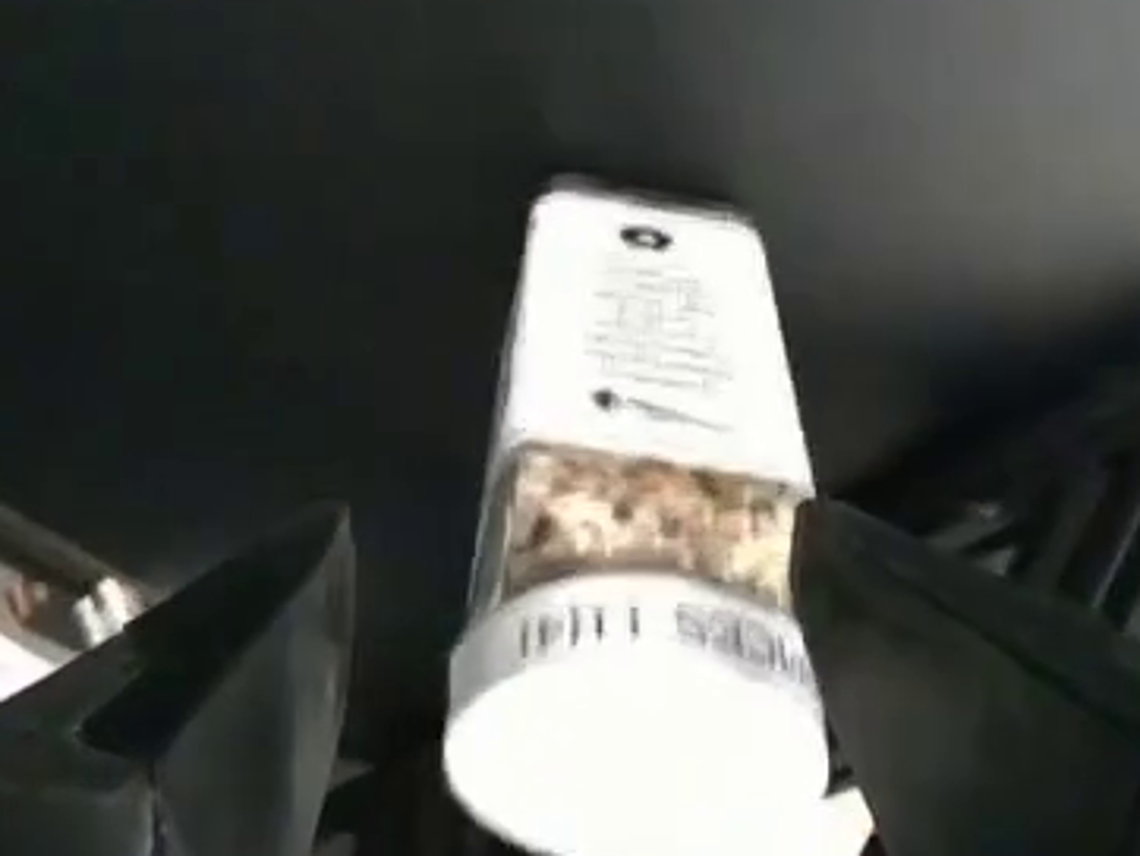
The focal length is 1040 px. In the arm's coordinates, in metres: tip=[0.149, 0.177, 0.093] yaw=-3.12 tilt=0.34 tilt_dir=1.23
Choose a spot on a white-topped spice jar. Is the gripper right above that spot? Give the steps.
White-topped spice jar: at (625, 533)
Spot straight below the gripper: (615, 134)
Gap right in the image ≈ 0.005 m
Gap up in the image ≈ -0.016 m
Image right, in the arm's axes = (cos(yaw), sin(yaw)) = (cos(-3.12), sin(-3.12)) = (-1.000, -0.022)
Image up, in the arm's axes = (-sin(yaw), cos(yaw)) = (0.022, -1.000)
Move = gap right × image right + gap up × image up = 0.005 × (-1.000, -0.022) + (-0.016) × (0.022, -1.000) = (-0.005, 0.016) m
Goal = tip + move = (0.149, 0.177) + (-0.005, 0.016) = (0.144, 0.193) m
Distance to move = √((-0.005)² + 0.016²) = 0.017 m
Lined up (within 0.02 m)? 0.017 < 0.02, so yes
